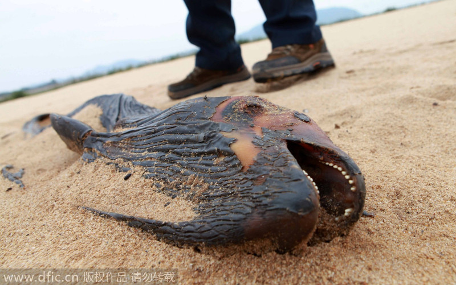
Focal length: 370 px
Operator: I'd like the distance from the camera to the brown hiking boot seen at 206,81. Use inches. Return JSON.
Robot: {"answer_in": 47.3}
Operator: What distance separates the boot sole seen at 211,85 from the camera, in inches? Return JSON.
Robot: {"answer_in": 47.3}
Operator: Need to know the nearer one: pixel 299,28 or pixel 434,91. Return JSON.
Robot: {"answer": "pixel 434,91"}
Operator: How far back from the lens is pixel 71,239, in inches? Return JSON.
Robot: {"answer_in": 17.6}
